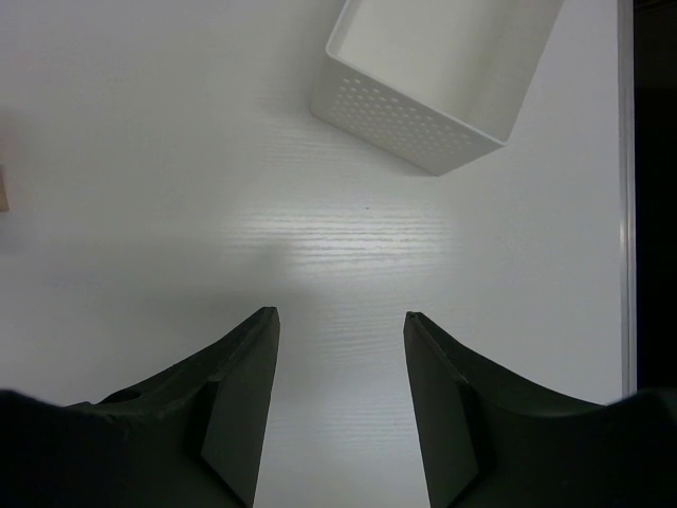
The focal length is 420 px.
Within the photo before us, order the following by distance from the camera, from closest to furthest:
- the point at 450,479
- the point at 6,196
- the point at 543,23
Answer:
1. the point at 450,479
2. the point at 543,23
3. the point at 6,196

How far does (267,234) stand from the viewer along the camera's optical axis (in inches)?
12.51

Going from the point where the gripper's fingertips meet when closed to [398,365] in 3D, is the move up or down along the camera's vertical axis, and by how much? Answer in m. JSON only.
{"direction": "down", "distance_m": 0.064}

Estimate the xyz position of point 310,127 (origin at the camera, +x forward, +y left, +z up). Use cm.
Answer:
(32.3, 2.8, 10.2)

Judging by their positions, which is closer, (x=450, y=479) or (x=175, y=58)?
(x=450, y=479)

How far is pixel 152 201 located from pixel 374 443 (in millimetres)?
254

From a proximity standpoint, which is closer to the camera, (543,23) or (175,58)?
(543,23)

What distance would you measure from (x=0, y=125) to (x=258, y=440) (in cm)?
31.1

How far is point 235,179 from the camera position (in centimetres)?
31.3

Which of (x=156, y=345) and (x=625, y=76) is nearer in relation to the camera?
(x=156, y=345)

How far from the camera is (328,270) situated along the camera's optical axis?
326mm

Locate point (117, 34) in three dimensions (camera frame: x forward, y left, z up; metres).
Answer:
(0.299, 0.166, 0.163)

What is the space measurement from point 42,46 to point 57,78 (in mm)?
24

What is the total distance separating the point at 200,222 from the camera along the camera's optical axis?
30.9 cm

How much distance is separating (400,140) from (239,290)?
162 mm

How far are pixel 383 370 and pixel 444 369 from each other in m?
0.255

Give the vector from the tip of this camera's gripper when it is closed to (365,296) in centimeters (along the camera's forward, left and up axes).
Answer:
(18.2, -1.8, -0.8)

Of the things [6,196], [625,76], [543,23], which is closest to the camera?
[543,23]

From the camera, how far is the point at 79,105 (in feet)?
0.967

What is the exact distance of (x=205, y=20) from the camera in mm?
309

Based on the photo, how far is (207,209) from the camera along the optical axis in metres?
0.310

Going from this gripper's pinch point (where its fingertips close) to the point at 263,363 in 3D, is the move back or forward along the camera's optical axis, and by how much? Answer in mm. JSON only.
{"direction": "back", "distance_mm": 28}

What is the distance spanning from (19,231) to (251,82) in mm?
197

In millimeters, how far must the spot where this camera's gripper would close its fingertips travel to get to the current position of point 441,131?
159

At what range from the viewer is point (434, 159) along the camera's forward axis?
30.5 cm

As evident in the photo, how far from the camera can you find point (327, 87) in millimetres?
262

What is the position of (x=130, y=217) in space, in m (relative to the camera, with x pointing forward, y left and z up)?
(0.301, 0.157, 0.030)
